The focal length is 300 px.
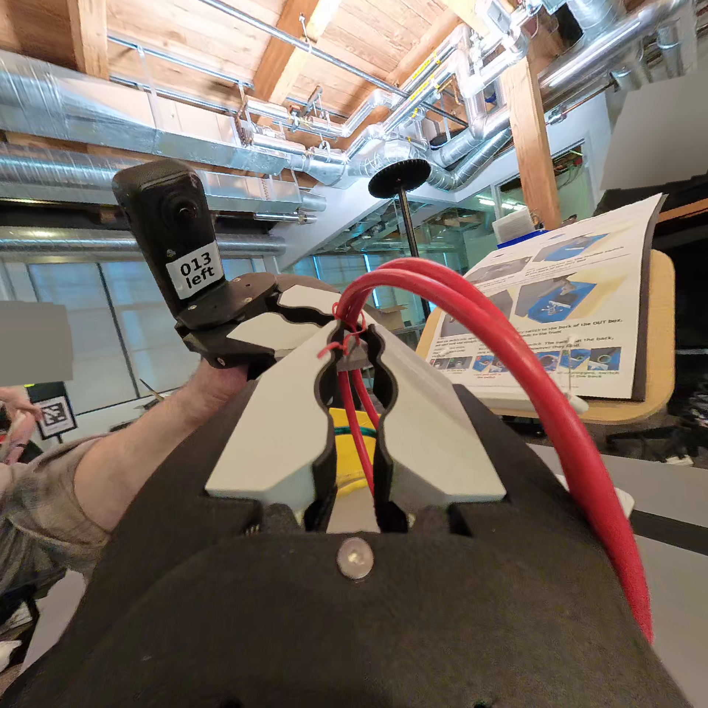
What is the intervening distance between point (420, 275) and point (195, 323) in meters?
0.157

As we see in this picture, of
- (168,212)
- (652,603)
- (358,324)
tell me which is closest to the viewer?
(358,324)

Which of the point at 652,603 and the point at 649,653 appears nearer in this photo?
the point at 649,653

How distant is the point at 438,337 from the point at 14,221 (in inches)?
207.80

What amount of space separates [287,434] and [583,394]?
0.353 meters

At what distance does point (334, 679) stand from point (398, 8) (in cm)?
370.2

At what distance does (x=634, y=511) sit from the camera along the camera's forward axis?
0.371m

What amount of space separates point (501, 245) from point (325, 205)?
3.226 m

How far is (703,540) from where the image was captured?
0.313m

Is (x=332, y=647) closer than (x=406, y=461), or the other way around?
(x=332, y=647)

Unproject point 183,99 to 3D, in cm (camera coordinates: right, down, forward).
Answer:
(-156.7, -234.2, 273.6)

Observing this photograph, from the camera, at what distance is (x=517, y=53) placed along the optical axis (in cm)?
197.2

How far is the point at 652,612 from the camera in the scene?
25.9 centimetres

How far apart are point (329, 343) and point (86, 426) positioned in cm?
517.0

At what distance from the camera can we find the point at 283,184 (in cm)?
369.1

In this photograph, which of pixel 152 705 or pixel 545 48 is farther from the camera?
pixel 545 48

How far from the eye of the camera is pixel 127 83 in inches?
96.75

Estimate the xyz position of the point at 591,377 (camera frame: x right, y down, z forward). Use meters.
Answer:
(0.257, 0.025, 0.321)

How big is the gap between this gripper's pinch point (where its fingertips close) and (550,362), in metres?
0.323

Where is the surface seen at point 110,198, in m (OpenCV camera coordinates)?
(-2.264, -1.443, 2.765)

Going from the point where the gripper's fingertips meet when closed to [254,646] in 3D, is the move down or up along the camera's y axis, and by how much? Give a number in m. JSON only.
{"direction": "down", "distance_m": 0.055}

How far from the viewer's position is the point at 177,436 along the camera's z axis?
0.258 meters

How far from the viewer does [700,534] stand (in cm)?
32.0

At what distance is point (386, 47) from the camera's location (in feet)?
8.890

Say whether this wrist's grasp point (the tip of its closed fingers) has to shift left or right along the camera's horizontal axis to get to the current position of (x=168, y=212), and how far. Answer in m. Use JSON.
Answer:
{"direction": "left", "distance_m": 0.107}

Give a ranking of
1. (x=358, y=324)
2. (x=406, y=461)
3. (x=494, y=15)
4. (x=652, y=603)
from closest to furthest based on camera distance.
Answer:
(x=406, y=461)
(x=358, y=324)
(x=652, y=603)
(x=494, y=15)

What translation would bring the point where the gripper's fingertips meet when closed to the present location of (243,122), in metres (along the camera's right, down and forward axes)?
(-0.983, -2.039, 2.480)
